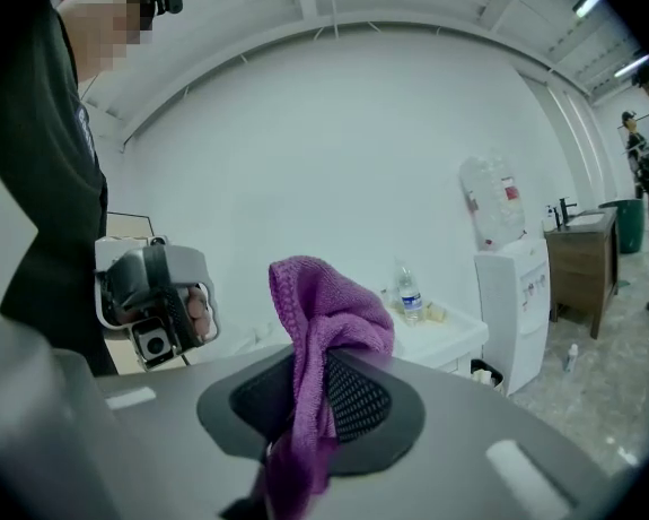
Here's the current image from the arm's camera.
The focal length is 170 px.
Input: camera to point (374, 391) longer than camera to point (356, 181)?
(A) No
(B) Yes
Output: A
Input: depth from camera for point (467, 240)
(A) 189 millimeters
(B) 790 millimeters
(C) 386 millimeters
Output: B
Input: What's the straight distance from point (426, 232) over to point (234, 309)?
(A) 2366 millimeters
(B) 4884 millimeters
(C) 1146 millimeters
(D) 555 millimeters
Output: C
Input: Tell me the distance from the viewpoint to point (426, 232).
(A) 557 millimeters
(B) 1186 millimeters
(C) 381 millimeters
(D) 812 millimeters
Output: D
Input: Compute the norm of the vector from point (356, 181) to point (308, 161).
(A) 150 millimeters
(B) 282 millimeters
Output: B
Input: How far is point (308, 161) from where the picture was taken?
(A) 1572 millimeters
(B) 853 millimeters
Output: B
Input: Taking 1300 millimeters as the threshold, is point (234, 309) beyond it from the camera?
(A) Yes
(B) No
Output: B
